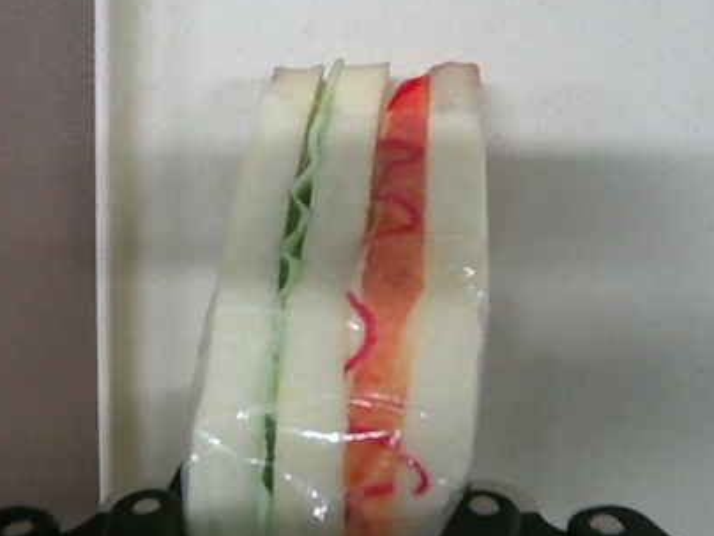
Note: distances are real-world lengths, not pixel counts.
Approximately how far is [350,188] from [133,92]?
0.229 ft

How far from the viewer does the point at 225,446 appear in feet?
0.38

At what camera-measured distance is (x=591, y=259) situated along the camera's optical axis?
18.2 centimetres

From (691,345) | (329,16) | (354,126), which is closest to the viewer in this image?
(354,126)

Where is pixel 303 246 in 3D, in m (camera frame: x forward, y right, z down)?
(0.130, -0.010, -0.004)

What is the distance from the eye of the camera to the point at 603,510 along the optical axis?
0.371 feet

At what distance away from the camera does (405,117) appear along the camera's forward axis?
0.15m

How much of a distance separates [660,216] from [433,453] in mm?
104

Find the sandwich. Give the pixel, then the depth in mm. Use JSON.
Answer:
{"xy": [352, 342], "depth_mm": 121}

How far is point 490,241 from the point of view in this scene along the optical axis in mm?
182

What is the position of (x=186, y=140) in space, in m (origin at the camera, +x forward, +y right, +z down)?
(0.175, -0.043, -0.033)

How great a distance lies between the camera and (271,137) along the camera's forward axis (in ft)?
0.48

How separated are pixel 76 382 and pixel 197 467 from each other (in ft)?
0.33

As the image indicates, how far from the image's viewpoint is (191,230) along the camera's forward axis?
0.596 ft

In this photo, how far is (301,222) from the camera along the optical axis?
133mm

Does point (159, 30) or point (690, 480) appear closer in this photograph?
point (159, 30)

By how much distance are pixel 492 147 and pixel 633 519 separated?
0.317 feet
